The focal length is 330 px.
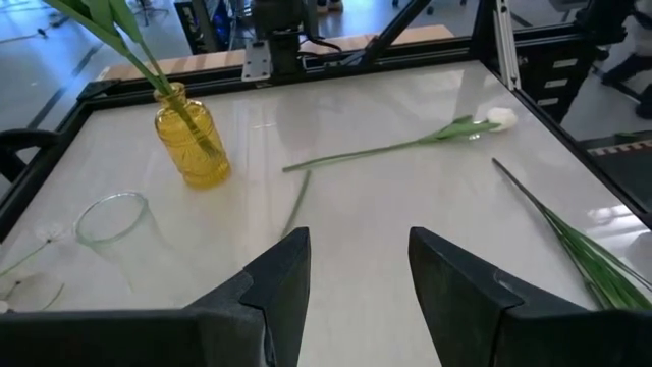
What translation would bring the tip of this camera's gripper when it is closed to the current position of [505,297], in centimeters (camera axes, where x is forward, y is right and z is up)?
(-4.7, 2.3, -0.2)

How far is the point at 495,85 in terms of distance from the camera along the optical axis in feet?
1.801

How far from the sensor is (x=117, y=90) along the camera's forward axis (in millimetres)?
592

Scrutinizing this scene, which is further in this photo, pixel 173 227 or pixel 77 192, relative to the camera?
pixel 77 192

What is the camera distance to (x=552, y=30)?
2.069 ft

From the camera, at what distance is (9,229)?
39.7cm

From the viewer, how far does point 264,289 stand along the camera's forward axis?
66mm

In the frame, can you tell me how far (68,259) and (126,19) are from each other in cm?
26.6

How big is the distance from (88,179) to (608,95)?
2608mm

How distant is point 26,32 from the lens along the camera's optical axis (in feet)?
9.474

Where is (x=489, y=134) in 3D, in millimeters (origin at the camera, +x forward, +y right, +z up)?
(461, 225, 74)

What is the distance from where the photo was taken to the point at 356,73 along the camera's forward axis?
59.7cm

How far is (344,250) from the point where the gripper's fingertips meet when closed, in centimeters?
24.3

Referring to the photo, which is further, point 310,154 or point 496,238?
point 310,154

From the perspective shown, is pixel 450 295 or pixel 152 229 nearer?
pixel 450 295

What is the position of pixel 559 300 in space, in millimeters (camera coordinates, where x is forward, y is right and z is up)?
(62, 44, -21)

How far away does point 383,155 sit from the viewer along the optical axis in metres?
0.447

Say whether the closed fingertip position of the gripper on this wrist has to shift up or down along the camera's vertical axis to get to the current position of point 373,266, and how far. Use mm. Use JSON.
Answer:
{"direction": "down", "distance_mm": 61}

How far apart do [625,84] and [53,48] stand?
409.9cm

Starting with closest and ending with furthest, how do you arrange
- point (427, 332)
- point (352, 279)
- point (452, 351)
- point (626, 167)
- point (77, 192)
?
point (452, 351) < point (427, 332) < point (352, 279) < point (77, 192) < point (626, 167)

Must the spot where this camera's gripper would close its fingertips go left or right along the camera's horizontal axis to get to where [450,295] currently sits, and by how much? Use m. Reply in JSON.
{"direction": "right", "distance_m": 0.018}

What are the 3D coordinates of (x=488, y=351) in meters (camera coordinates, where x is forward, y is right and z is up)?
(0.062, 0.030, -0.031)

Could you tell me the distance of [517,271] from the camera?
0.317m

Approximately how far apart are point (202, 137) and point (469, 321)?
371 mm

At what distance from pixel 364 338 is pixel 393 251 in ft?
0.309

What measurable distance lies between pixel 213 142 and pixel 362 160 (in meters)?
0.190

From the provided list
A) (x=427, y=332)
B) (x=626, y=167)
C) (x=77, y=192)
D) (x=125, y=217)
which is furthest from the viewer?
(x=626, y=167)
